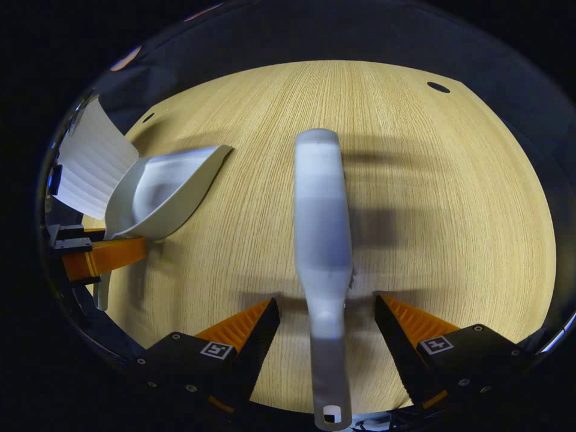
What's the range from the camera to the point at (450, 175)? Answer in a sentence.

The depth is 6 inches.

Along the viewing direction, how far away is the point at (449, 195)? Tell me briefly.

Estimated at 6 inches.

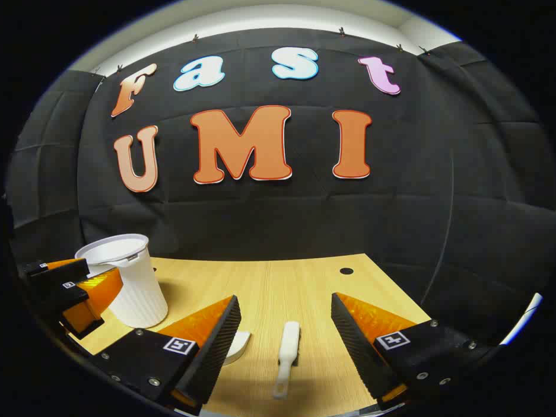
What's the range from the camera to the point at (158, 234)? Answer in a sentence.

The depth is 29 inches.

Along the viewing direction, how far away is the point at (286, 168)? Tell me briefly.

Estimated at 26 inches.

